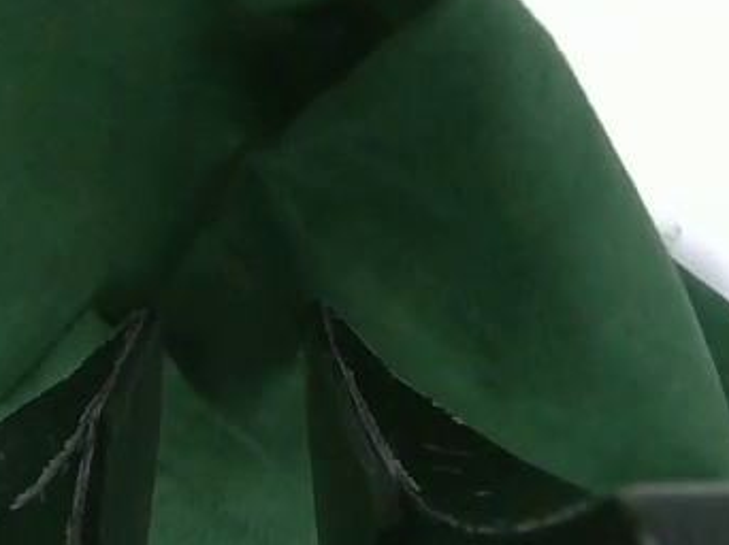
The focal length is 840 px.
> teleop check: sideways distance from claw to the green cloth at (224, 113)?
Left: 0.1 centimetres.
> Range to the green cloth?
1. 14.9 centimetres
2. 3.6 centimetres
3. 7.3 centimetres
1.
